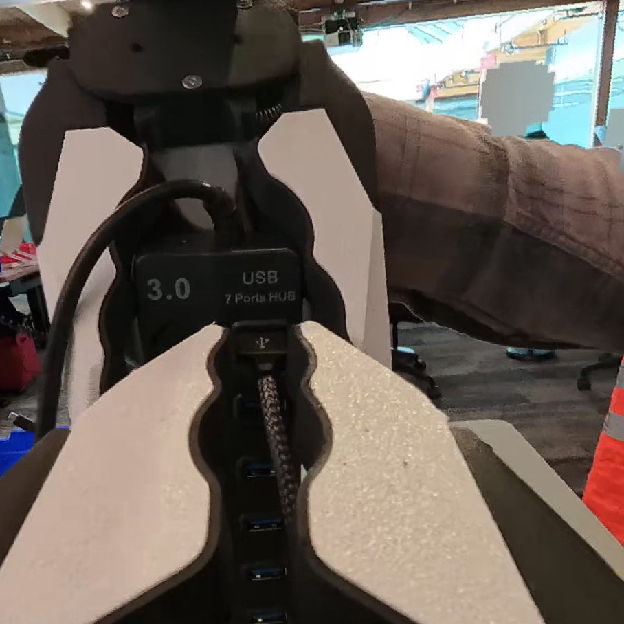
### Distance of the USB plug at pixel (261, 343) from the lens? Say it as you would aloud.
fourteen centimetres

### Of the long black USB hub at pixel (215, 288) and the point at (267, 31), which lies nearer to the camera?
the long black USB hub at pixel (215, 288)

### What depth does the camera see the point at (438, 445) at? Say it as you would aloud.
nine centimetres

